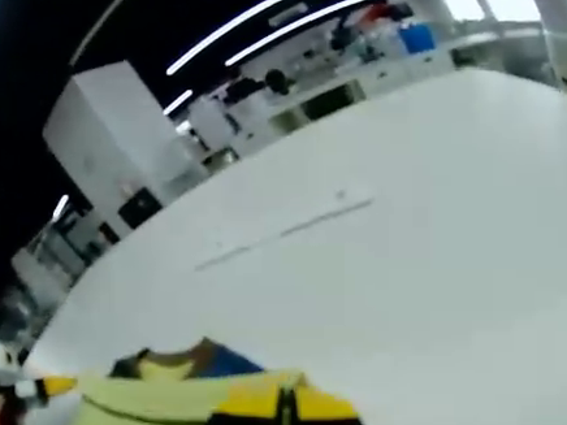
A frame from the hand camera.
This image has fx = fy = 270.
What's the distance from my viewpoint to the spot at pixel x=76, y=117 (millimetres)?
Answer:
2240 millimetres
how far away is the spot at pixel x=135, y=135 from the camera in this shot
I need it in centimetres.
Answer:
261.7 centimetres
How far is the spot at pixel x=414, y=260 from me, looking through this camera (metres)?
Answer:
0.192 metres
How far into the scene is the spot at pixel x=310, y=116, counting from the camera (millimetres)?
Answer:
3075 millimetres
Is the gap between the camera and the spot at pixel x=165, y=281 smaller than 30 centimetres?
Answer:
no
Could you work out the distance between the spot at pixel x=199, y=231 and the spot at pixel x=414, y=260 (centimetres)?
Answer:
45.5 centimetres
